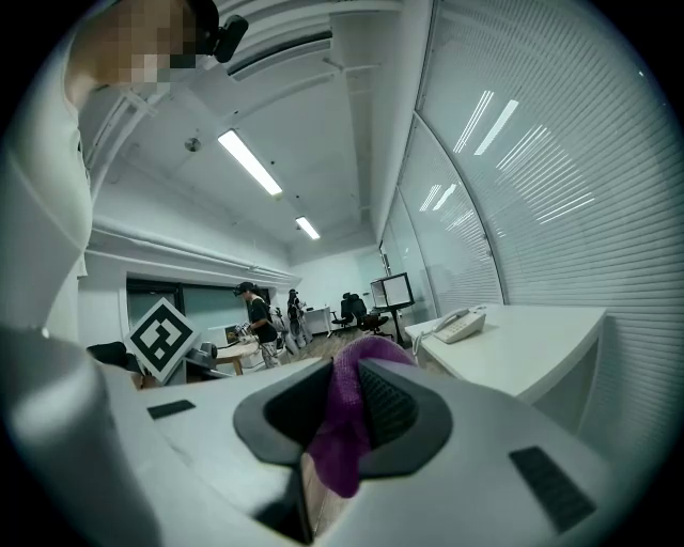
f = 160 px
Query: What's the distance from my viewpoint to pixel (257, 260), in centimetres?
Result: 375 centimeters.
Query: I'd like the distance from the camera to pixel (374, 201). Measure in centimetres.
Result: 367 centimeters.
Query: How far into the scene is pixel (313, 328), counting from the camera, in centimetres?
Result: 499 centimeters.
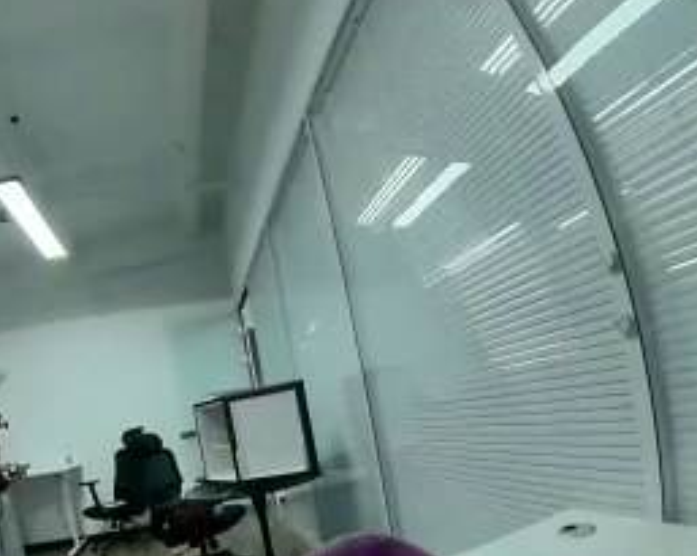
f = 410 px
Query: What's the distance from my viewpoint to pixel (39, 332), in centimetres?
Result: 379 centimeters.
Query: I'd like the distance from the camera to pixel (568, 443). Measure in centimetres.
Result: 72 centimeters.
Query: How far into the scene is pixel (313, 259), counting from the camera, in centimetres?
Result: 208 centimeters.
